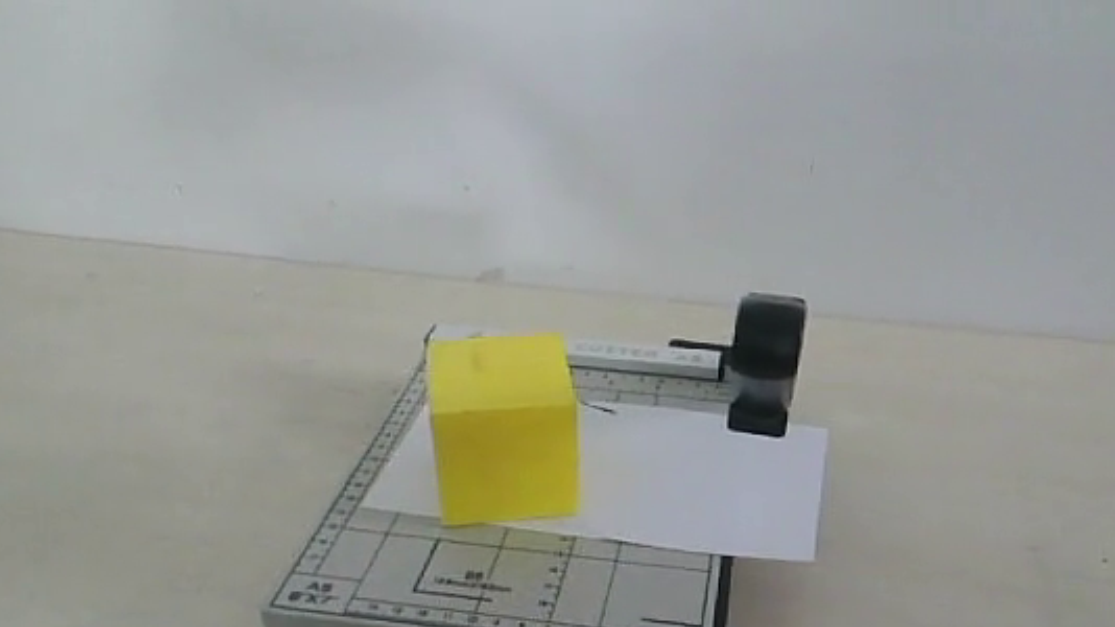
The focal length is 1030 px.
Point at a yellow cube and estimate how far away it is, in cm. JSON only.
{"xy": [500, 389], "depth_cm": 42.9}
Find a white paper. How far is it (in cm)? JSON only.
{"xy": [673, 479], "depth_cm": 47.8}
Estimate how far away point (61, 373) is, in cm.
61.1
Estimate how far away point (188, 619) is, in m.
0.454
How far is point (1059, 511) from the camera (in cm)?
52.6
